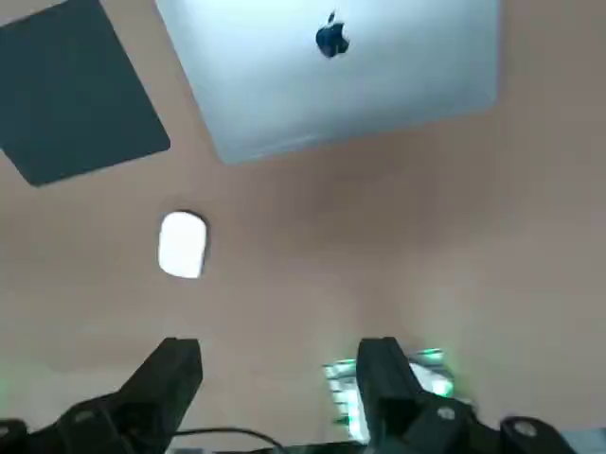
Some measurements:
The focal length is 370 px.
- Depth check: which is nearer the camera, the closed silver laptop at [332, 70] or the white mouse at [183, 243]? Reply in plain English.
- It's the closed silver laptop.
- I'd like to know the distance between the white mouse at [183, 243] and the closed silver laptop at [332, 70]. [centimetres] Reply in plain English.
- That's roughly 29 centimetres.
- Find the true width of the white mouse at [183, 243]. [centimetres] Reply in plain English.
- It measures about 7 centimetres.
